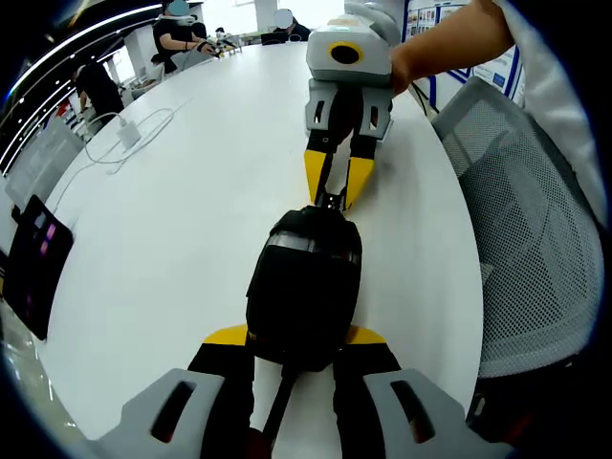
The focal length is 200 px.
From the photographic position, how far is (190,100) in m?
0.390

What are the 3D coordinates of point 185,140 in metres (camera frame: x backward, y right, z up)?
(-0.278, -0.195, 0.158)

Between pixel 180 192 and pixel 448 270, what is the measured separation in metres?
0.308

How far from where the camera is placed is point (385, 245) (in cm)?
17.2

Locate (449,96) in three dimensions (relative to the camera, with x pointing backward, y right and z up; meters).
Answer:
(-1.613, 1.915, 1.762)

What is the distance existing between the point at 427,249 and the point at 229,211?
19.9cm

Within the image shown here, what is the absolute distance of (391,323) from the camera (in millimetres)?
137

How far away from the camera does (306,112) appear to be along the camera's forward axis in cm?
17.7

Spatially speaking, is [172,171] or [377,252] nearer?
[377,252]

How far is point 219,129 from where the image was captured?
0.283 meters

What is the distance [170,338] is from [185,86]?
0.780m

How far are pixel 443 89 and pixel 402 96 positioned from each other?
265.5 centimetres

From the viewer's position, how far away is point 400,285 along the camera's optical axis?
0.152 meters

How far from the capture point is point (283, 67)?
0.501 metres

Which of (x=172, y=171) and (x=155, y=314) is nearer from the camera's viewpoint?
(x=155, y=314)

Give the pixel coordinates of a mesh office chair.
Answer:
[520,230]

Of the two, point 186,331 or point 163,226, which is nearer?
point 186,331

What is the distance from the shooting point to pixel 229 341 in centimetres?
8.4
